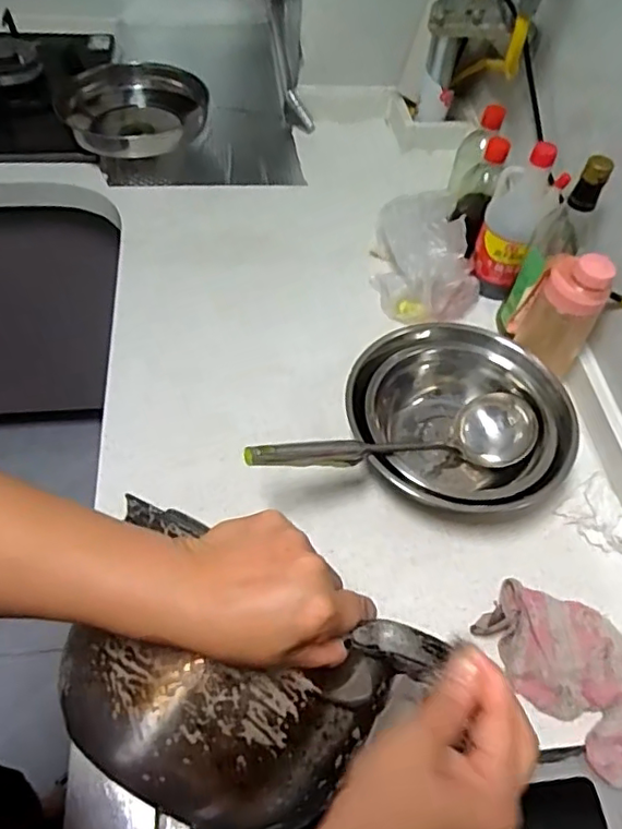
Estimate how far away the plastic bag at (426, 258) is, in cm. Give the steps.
Endpoints: (425, 191), (425, 322)
Actual size ≈ 18.1 cm
Size in pixels = 322 - 191 = 131 px
Focal length ≈ 630 px
Distance from the camera = focal length × actual size / size in pixels = 630 × 18.1 / 131 = 87.0 cm
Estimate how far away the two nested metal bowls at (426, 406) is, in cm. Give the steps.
Endpoints: (347, 418), (578, 418)
Actual size ≈ 25.6 cm
Size in pixels = 578 - 347 = 231 px
Distance from the camera = focal length × actual size / size in pixels = 630 × 25.6 / 231 = 69.8 cm
